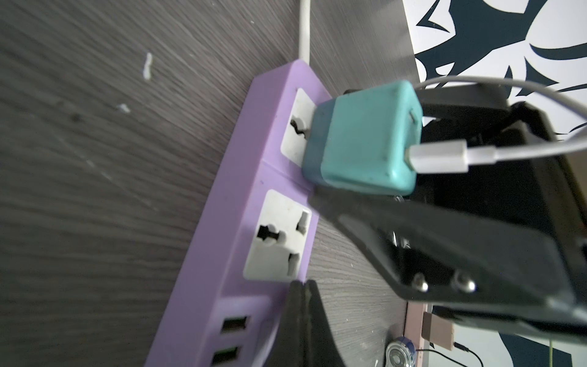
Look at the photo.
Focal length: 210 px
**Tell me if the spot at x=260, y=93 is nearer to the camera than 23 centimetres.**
Yes

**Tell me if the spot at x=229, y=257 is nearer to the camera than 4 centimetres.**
No

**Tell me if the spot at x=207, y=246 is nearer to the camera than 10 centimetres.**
Yes

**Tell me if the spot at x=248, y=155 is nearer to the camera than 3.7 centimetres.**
No

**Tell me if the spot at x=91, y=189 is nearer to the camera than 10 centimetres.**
Yes

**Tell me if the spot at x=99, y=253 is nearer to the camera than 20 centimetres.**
Yes

